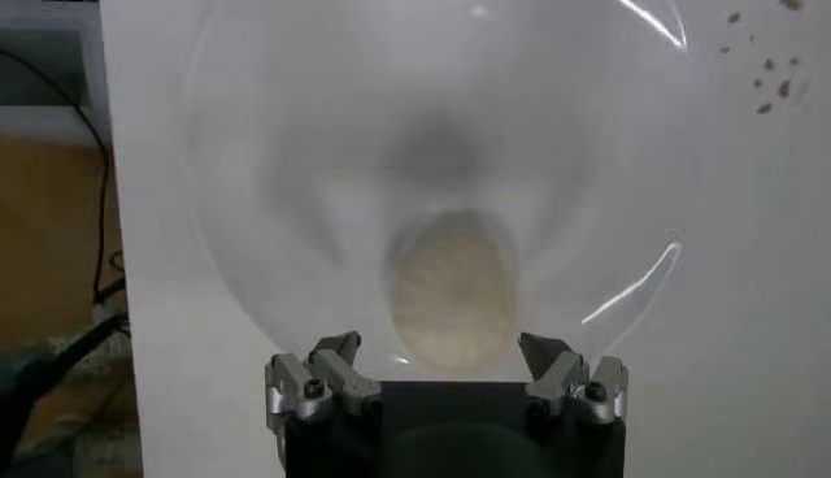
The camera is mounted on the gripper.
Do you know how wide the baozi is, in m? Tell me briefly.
0.09 m or so.
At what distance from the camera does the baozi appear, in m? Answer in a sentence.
The baozi sits about 0.28 m away.
